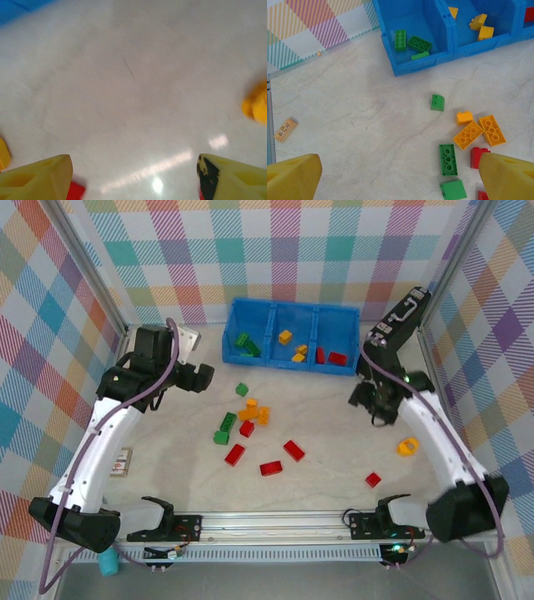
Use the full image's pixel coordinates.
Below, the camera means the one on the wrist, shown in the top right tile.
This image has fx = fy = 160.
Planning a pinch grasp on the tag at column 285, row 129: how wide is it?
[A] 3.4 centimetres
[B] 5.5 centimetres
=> [A] 3.4 centimetres
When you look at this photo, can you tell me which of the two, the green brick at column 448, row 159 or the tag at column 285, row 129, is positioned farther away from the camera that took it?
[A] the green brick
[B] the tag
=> [B] the tag
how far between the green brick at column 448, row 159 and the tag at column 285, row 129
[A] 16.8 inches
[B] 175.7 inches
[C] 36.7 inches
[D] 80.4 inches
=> [A] 16.8 inches
